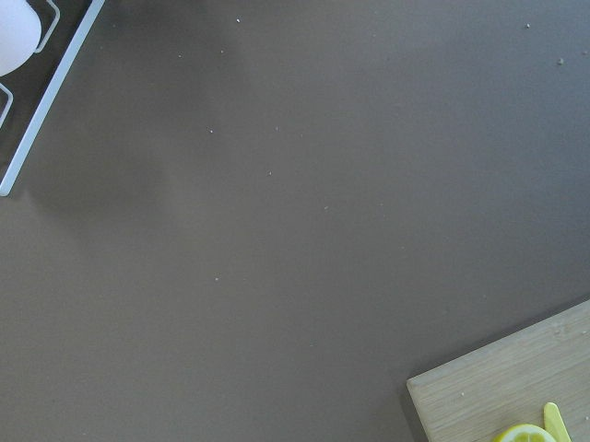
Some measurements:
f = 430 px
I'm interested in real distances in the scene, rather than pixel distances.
Question: Let me check the distance from the spot at pixel (25,279) to the spot at pixel (198,338). Answer in a sentence.
Answer: My estimate is 159 mm.

Question: How far does the spot at pixel (125,132) lie from the point of view of this shot? Answer in a sentence.
Answer: It's about 389 mm away.

Question: Determine the distance from the spot at pixel (561,390) to the spot at pixel (125,132). Tell me briefly.
Answer: Somewhere around 452 mm.

Question: What is the distance between the camera and the spot at pixel (377,398)? Tell me briefly.
Answer: About 379 mm.

Question: In the actual world, the spot at pixel (377,398) is how far from the spot at pixel (53,336)? Tell me briefly.
Answer: Approximately 287 mm.

Question: The spot at pixel (333,233) — depth? Tell me briefly.
Answer: Depth: 391 mm.

Question: How far is the spot at pixel (25,279) from where the picture was taken? Tell me briefly.
Answer: Somewhere near 370 mm.

